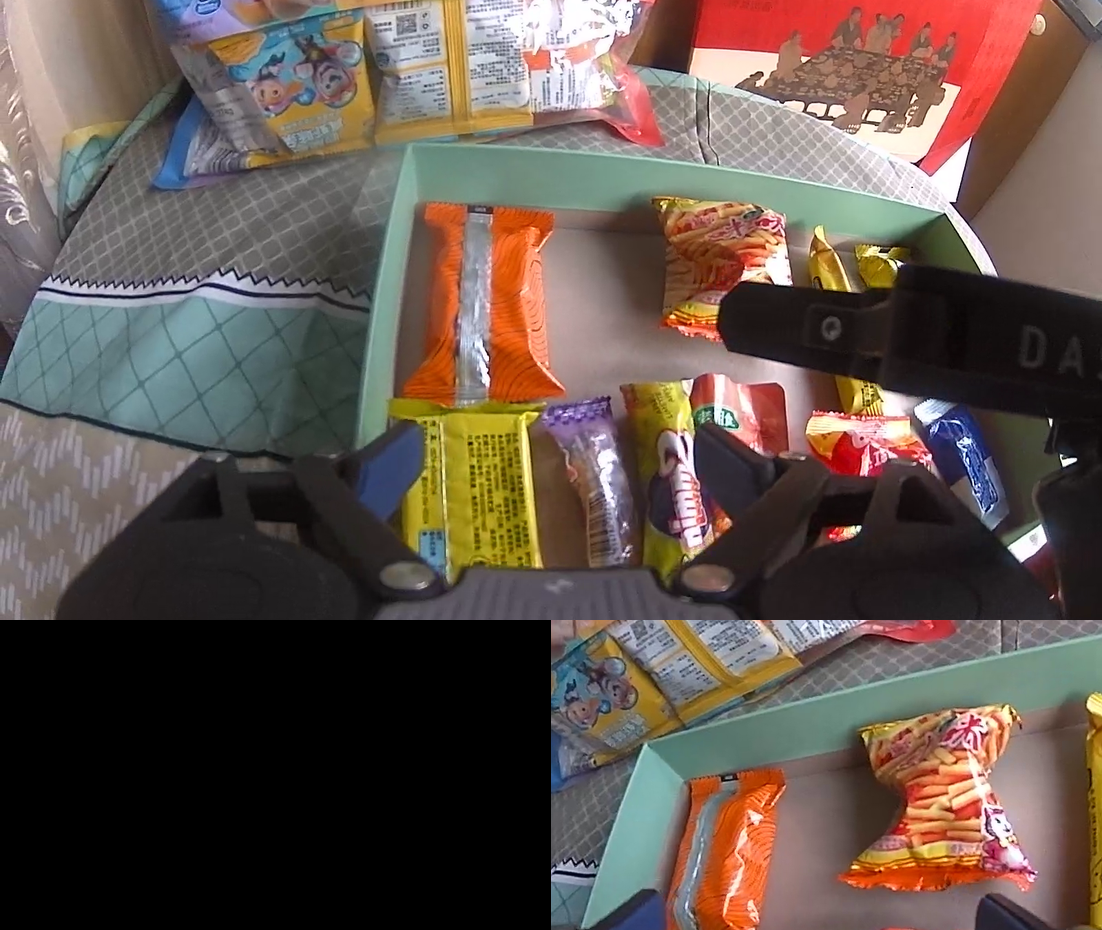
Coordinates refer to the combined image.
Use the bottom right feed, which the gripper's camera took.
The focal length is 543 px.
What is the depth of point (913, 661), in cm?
34.6
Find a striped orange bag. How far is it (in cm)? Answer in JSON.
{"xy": [945, 820], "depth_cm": 21.4}
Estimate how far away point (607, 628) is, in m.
0.352
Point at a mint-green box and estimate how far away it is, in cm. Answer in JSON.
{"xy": [625, 813], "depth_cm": 29.4}
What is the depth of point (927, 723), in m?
0.240
